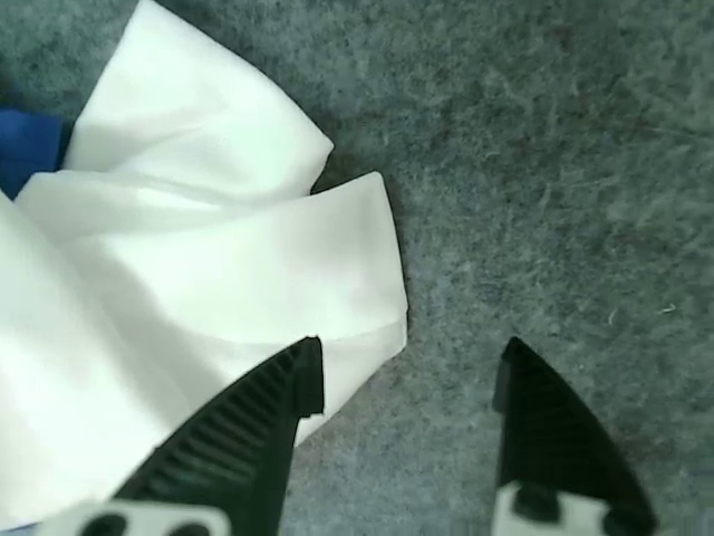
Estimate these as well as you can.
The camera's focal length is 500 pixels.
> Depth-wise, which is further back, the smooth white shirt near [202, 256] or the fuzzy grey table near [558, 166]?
the fuzzy grey table
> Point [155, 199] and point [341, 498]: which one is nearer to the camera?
point [155, 199]
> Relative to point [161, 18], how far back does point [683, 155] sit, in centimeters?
roughly 2.2 cm
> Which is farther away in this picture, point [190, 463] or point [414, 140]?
point [414, 140]
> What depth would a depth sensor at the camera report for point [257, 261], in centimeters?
roughly 13.9 cm
